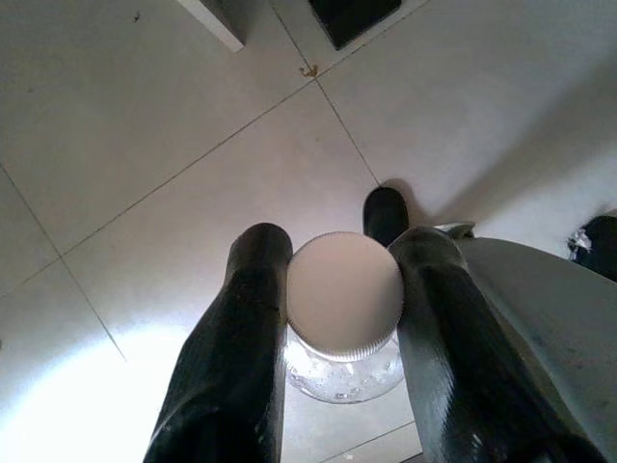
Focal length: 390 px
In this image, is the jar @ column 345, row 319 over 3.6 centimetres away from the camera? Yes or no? yes
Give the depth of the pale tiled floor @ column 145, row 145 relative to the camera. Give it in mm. about 664 millimetres
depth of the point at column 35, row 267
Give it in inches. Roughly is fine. about 29 inches
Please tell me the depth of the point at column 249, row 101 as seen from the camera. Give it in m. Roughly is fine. about 0.63 metres
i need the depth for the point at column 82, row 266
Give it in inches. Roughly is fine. about 28 inches
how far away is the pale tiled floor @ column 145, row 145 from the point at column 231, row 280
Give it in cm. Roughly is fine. about 67 centimetres
